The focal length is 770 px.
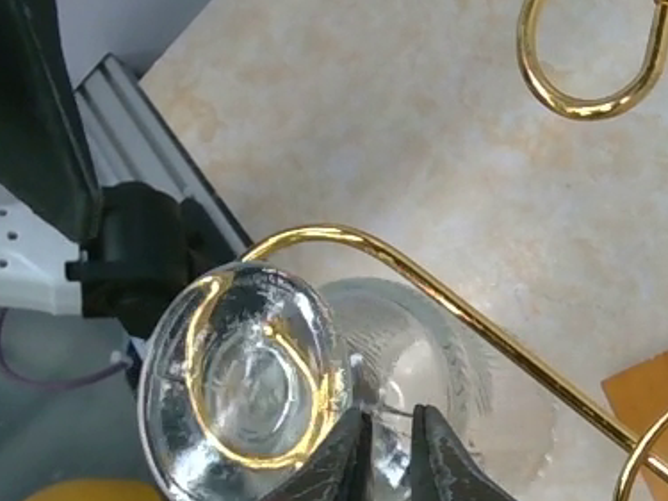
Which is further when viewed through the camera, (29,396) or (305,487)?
(29,396)

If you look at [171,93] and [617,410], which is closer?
[617,410]

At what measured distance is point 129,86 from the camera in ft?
2.497

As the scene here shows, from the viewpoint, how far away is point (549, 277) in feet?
1.617

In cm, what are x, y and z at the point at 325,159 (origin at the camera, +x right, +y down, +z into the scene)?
(-0.5, -7.0, 61.8)

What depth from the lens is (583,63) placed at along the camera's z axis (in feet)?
1.735

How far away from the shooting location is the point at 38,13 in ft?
0.600

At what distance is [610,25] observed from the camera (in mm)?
527

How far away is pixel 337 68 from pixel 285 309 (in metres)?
0.505

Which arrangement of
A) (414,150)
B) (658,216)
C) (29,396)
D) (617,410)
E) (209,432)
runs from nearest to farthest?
(209,432)
(617,410)
(658,216)
(414,150)
(29,396)

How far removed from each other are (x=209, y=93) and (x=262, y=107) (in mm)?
65

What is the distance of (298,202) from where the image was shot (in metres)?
0.619

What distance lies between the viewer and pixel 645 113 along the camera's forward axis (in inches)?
19.46

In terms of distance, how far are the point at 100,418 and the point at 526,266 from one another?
374 millimetres

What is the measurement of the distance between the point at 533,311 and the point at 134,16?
50.2 cm

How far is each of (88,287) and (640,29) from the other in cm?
39.6

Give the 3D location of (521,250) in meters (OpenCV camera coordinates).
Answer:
(0.126, 0.000, 0.510)

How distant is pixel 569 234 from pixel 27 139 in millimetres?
383

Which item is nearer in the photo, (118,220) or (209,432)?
(209,432)

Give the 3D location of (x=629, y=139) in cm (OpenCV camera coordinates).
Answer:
(19.4, -7.2, 49.4)

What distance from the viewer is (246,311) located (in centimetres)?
16.3

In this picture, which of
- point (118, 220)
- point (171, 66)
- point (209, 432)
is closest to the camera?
point (209, 432)

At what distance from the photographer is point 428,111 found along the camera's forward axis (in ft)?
1.908
